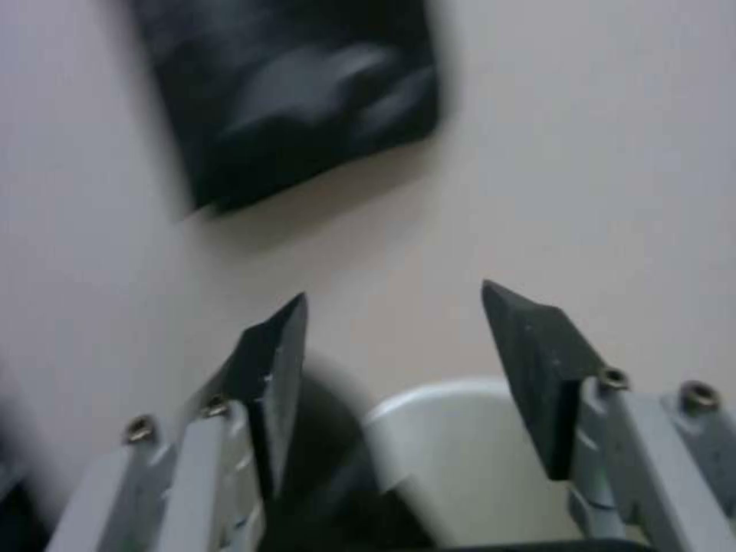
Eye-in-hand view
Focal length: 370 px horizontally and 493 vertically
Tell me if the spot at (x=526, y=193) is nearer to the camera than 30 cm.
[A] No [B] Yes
A
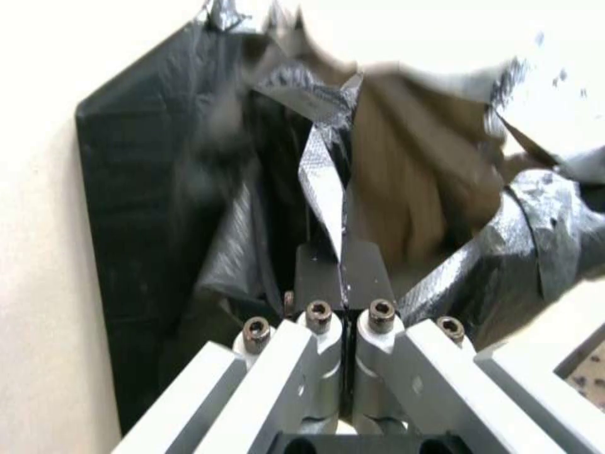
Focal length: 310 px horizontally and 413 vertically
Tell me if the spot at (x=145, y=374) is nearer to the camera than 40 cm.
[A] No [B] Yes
B
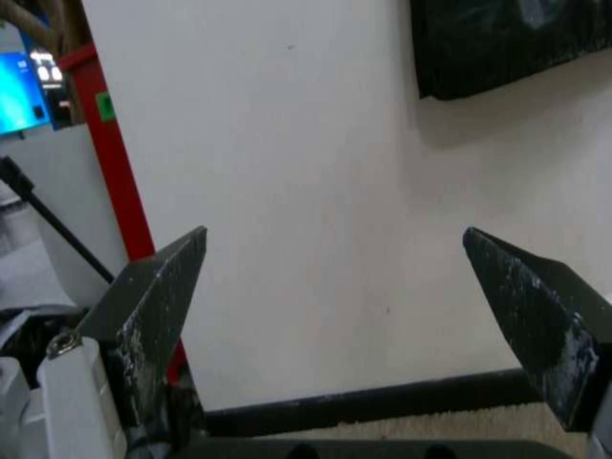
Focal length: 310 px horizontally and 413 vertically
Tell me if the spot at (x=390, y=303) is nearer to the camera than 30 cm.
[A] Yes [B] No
B
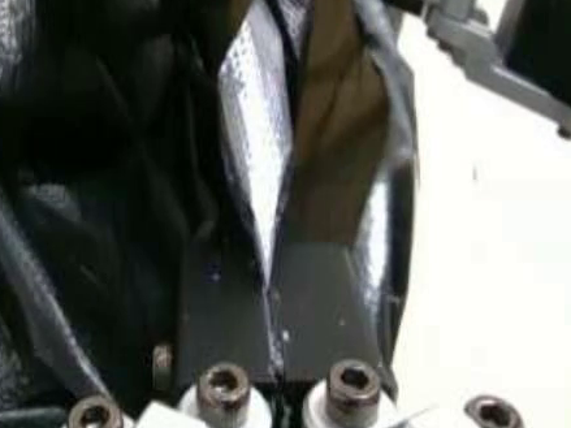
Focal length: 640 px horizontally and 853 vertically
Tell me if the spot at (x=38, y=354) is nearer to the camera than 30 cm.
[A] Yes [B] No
A
